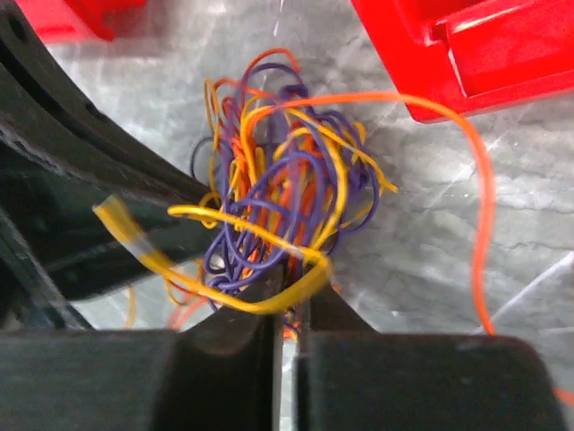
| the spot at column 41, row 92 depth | 13 cm |
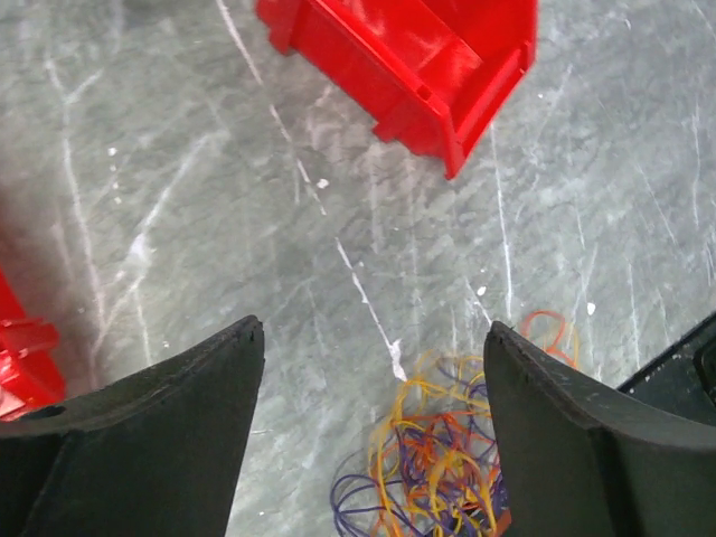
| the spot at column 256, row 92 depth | 32 cm |
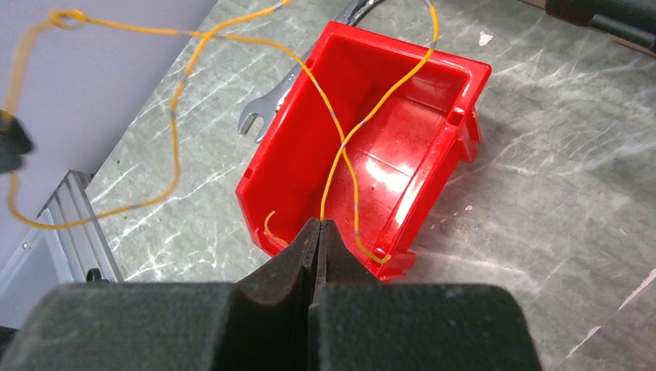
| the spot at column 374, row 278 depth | 8 cm |
